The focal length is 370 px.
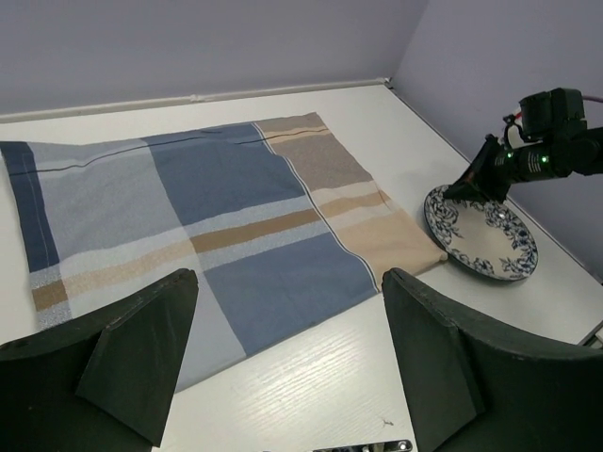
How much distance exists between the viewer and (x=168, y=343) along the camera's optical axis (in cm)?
11.6

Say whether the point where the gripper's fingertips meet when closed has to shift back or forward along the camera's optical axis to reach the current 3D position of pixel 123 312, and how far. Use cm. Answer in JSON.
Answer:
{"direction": "back", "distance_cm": 5.4}

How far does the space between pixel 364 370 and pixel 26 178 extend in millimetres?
503

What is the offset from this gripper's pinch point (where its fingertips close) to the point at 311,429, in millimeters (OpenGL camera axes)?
(13, -195, -240)

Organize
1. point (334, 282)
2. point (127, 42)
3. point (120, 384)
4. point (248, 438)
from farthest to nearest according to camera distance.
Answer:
1. point (127, 42)
2. point (334, 282)
3. point (248, 438)
4. point (120, 384)

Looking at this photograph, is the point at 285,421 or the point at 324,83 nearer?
the point at 285,421

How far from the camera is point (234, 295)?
0.462m

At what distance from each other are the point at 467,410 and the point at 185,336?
3.88 inches

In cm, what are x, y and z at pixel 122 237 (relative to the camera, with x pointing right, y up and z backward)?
(-23.4, -0.8, -47.1)

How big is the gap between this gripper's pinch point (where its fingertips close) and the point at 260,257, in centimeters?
36.2

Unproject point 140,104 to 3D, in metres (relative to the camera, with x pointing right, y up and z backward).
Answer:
(-0.294, 0.228, -0.659)

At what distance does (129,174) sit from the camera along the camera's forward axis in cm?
53.3

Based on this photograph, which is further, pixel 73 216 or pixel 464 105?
pixel 464 105

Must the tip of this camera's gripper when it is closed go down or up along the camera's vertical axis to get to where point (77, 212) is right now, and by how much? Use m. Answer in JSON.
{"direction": "up", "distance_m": 0.041}

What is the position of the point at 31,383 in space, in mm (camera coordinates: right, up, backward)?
(-44, -25, -59)

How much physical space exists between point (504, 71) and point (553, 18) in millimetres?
114

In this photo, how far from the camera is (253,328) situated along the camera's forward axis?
1.451ft

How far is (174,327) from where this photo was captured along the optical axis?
0.399ft

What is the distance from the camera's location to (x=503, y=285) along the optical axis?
593 millimetres

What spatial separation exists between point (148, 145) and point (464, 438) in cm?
59.9

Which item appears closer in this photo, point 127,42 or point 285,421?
point 285,421

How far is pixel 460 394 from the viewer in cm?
7.5

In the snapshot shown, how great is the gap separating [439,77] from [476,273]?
52.8cm

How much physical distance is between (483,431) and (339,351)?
400mm

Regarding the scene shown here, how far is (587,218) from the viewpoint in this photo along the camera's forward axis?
2.301ft

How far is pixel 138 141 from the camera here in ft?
1.910

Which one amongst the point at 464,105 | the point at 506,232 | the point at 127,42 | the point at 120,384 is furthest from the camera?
the point at 464,105
